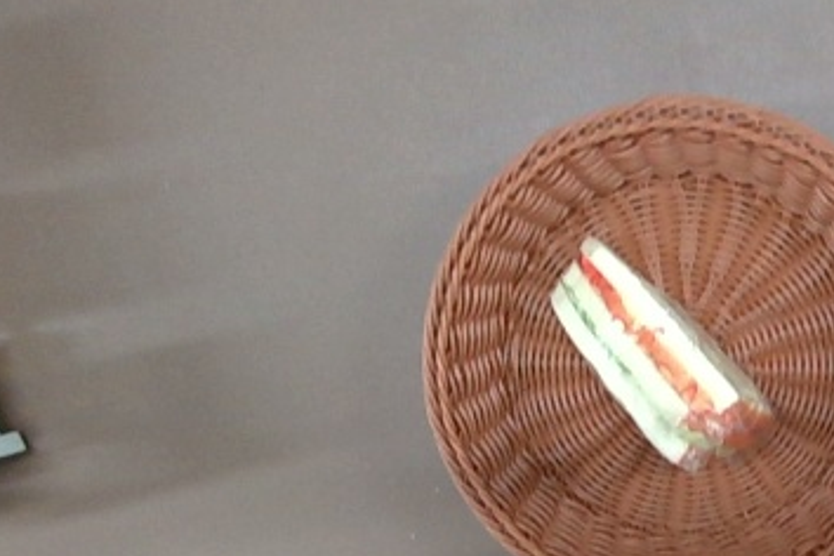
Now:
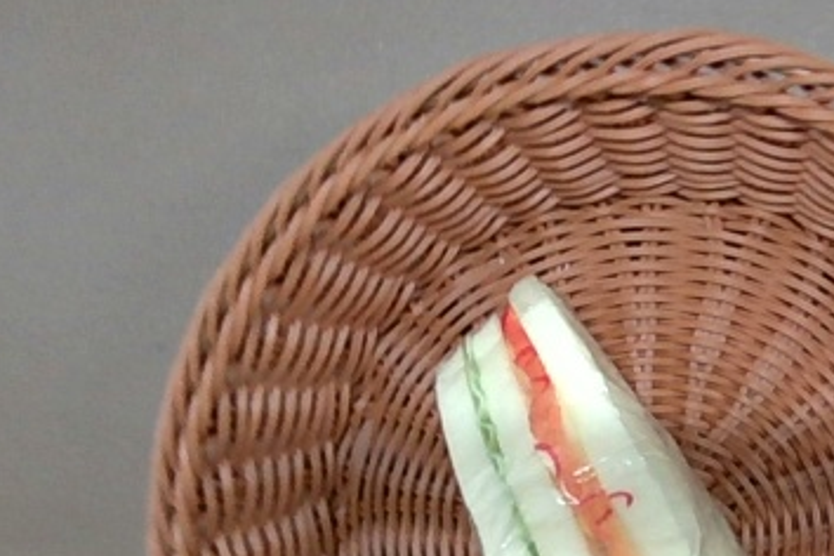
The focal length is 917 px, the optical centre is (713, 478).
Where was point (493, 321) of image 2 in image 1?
[574, 264]
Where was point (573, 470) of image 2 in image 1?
[633, 324]
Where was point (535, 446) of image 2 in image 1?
[612, 318]
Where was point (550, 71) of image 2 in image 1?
[582, 132]
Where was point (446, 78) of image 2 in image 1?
[532, 147]
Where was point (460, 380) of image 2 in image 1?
[564, 297]
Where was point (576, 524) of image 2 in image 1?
[639, 348]
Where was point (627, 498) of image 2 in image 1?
[661, 330]
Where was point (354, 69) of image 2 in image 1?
[470, 145]
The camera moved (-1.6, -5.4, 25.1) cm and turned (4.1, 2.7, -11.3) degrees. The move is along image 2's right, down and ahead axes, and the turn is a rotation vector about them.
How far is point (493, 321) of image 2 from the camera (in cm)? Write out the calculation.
Match in image 1: (574, 264)
Lens distortion: small
Without the rotation = (574, 264) rotated by (-4.1, -2.7, 11.3) degrees = (570, 304)
Disparity in x = 570 - 493 = 77 px
Pixels from centre = 570 - 713 = -143 px
Depth = (focal length * move right - pixels from centre * move ahead) / disparity = (917 * (-1.6) - (-143) * 25.1) / 77 = (-1467.2 - (-3589.3)) / 77 = 2122.1 / 77 = 27.6 cm
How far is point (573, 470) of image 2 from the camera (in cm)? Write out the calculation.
Match in image 1: (633, 324)
Lens distortion: small
Without the rotation = (633, 324) rotated by (-4.1, -2.7, 11.3) degrees = (616, 373)
Disparity in y = 373 - 470 = -97 px
Pixels from centre = 373 - 478 = -105 px
Depth = (focal length * move down - pixels from centre * move ahead) / disparity = (917 * (-5.4) - (-105) * 25.1) / (-97) = (-4951.8 - (-2635.5)) / (-97) = -2316.3 / (-97) = 23.9 cm
